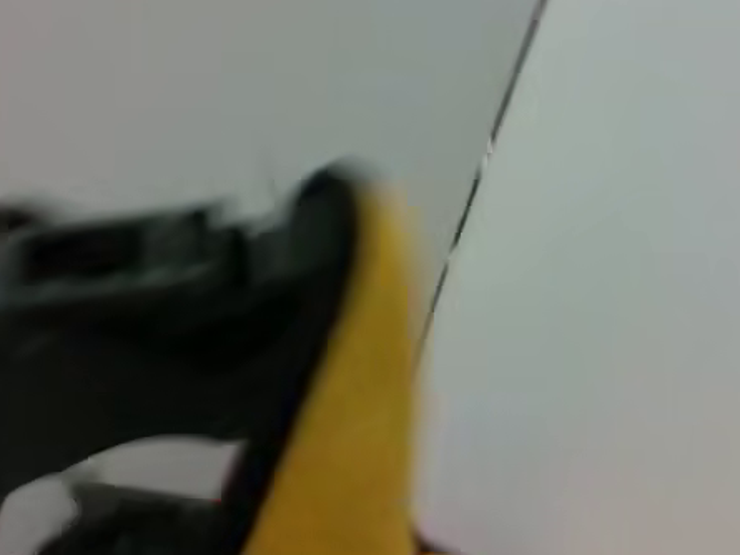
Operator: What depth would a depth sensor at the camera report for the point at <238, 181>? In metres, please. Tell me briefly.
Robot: Somewhere near 0.755 metres.
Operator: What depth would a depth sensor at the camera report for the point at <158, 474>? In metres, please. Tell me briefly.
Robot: Somewhere near 0.768 metres.
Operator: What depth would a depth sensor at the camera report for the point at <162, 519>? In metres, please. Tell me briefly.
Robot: Somewhere near 0.605 metres.
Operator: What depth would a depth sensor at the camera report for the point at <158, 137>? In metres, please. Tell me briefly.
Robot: Somewhere near 0.725 metres.
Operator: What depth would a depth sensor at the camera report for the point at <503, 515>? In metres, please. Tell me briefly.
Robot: Somewhere near 0.702 metres.
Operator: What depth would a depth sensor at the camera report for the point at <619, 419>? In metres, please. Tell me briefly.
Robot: Somewhere near 0.635 metres.
